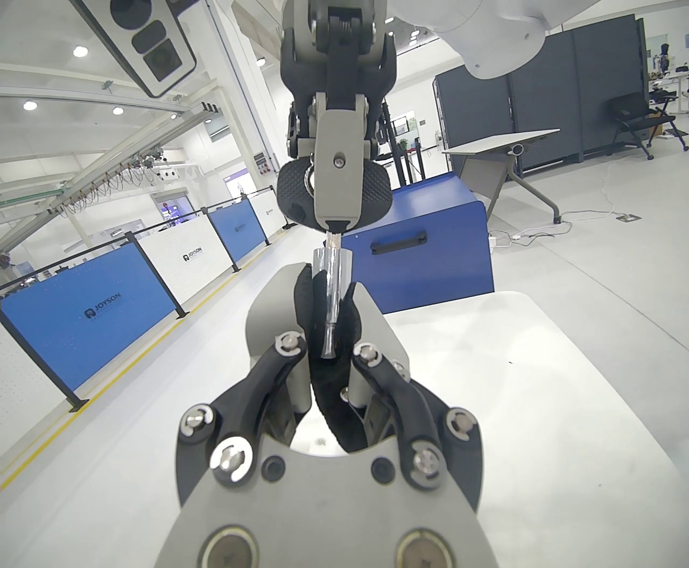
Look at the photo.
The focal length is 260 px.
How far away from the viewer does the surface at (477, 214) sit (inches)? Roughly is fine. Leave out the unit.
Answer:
22
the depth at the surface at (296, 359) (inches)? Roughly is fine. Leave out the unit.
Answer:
3
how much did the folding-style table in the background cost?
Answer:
Can't tell from the photo.
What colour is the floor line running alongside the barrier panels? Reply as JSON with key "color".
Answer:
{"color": "yellow"}
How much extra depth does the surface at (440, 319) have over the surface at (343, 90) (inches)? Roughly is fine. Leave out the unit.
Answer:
19
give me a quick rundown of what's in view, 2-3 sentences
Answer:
A grey and black gripper holds a shiny metal cylindrical part upright over a white tabletop, with a second gripper meeting it from the top of the frame. A blue case with a black handle sits behind them. The background is a bright industrial hall with blue and white barrier panels on the left and dark partitions on the right.
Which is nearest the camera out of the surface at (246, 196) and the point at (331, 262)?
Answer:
point at (331, 262)
